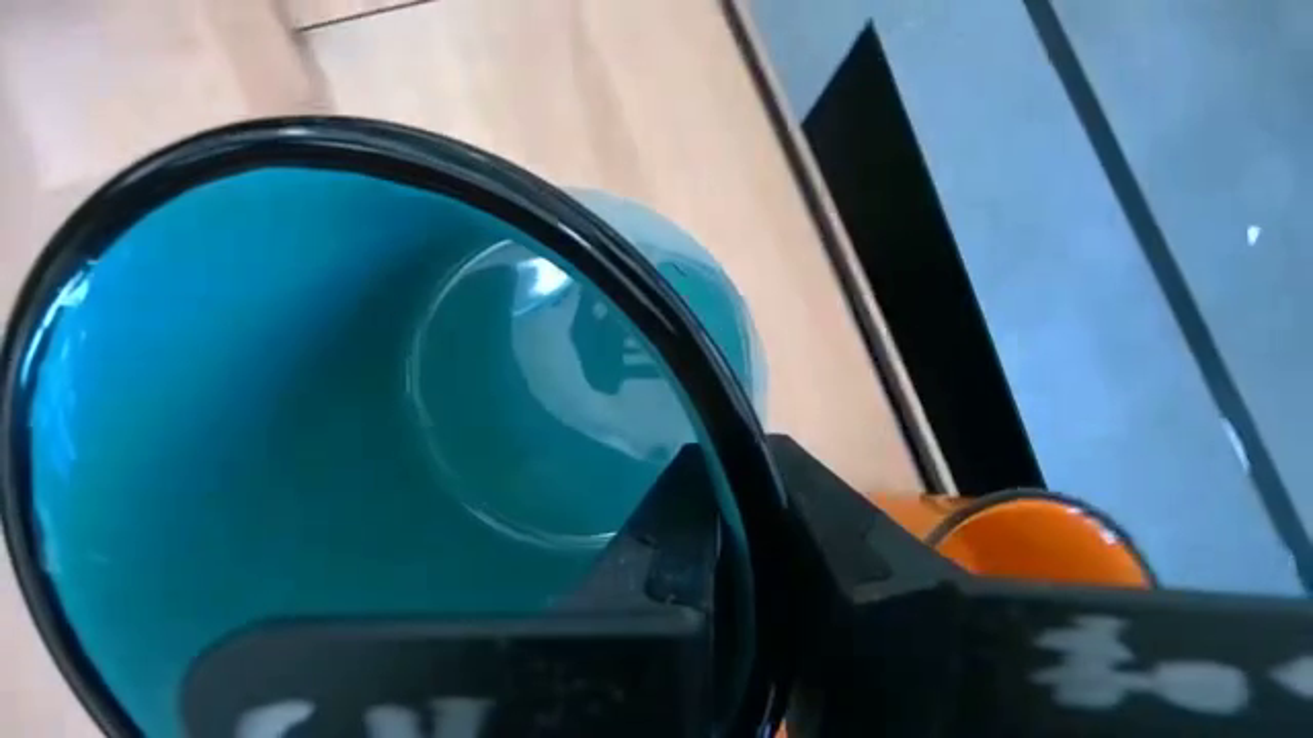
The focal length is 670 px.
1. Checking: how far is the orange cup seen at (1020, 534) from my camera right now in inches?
9.9 in
